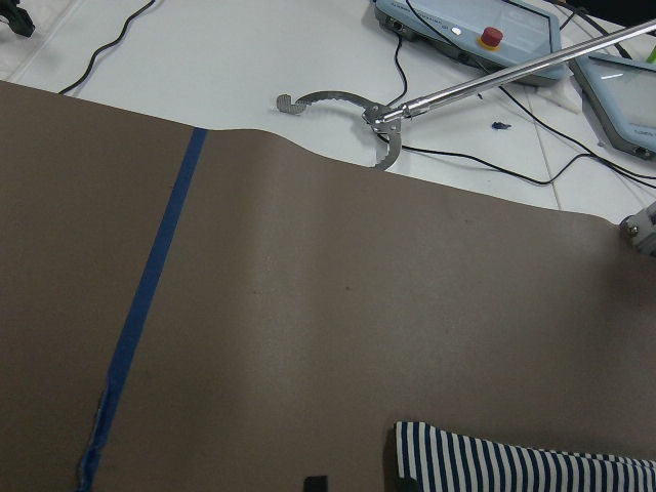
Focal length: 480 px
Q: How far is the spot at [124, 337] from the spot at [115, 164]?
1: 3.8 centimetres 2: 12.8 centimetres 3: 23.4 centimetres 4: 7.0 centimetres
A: 2: 12.8 centimetres
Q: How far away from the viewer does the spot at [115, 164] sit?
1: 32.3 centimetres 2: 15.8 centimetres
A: 1: 32.3 centimetres
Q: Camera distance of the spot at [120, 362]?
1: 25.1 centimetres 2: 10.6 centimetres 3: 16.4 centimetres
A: 1: 25.1 centimetres
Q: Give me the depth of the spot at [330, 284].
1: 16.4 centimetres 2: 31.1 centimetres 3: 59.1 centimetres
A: 2: 31.1 centimetres
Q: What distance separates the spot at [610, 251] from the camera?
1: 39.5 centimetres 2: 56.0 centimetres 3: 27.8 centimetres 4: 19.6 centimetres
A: 1: 39.5 centimetres
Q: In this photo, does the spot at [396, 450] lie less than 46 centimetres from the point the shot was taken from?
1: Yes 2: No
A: 1: Yes
